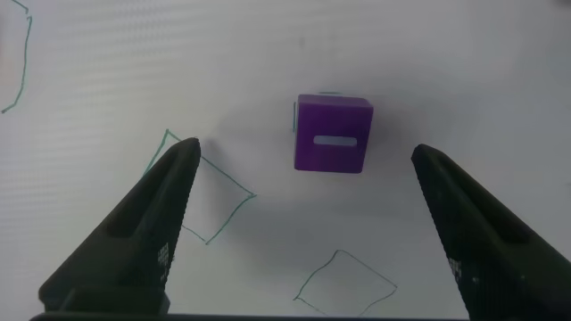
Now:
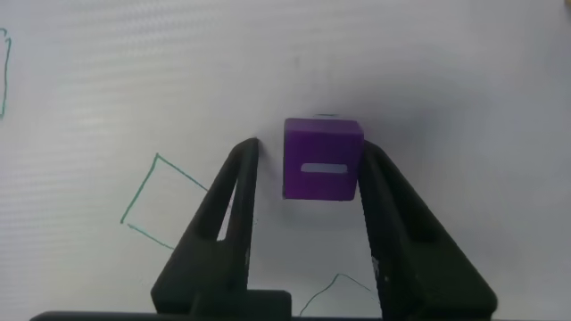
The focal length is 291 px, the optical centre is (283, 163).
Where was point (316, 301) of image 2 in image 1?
[317, 277]
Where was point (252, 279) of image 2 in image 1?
[256, 256]
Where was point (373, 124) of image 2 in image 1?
[374, 102]
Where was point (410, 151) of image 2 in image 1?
[409, 129]
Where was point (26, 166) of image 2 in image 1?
[39, 141]
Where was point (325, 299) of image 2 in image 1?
[325, 276]
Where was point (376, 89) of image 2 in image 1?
[378, 68]
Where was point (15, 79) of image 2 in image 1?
[32, 54]
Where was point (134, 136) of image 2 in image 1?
[145, 112]
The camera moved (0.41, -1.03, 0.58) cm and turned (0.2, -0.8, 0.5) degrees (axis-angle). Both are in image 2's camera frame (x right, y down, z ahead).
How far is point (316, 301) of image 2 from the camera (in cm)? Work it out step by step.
In image 1: (317, 277)
Lens distortion: small
With the camera's turn undone = (317, 277) rotated by (-0.2, 0.8, -0.5) degrees = (322, 278)
Disparity in y = 278 - 301 = -23 px
Pixels from centre = 278 - 163 = 115 px
Depth = (focal length * move down - pixels from centre * move ahead) / disparity = (291 * (-1.03) - 115 * 0.58) / (-23) = (-299.73 - 66.7) / (-23) = -366.43 / (-23) = 15.9 cm
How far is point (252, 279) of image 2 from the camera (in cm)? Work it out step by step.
In image 1: (256, 256)
Lens distortion: small
With the camera's turn undone = (256, 256) rotated by (-0.2, 0.8, -0.5) degrees = (261, 257)
Disparity in y = 257 - 279 = -22 px
Pixels from centre = 257 - 163 = 94 px
Depth = (focal length * move down - pixels from centre * move ahead) / disparity = (291 * (-1.03) - 94 * 0.58) / (-22) = (-299.73 - 54.52) / (-22) = -354.25 / (-22) = 16.1 cm
